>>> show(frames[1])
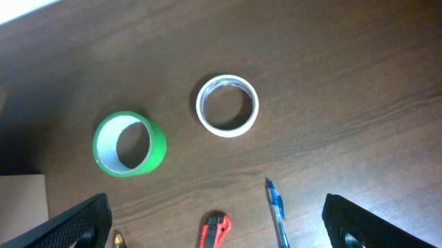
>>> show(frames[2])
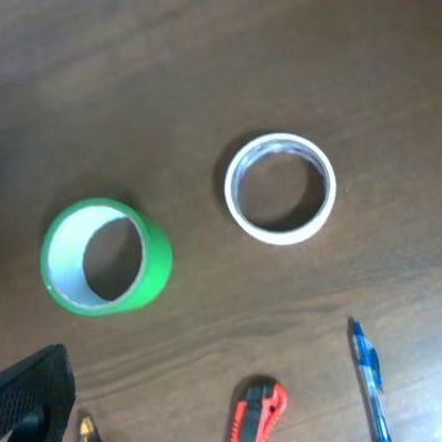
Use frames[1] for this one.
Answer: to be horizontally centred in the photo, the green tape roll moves right.
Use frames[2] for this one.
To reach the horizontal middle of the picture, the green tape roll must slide right.
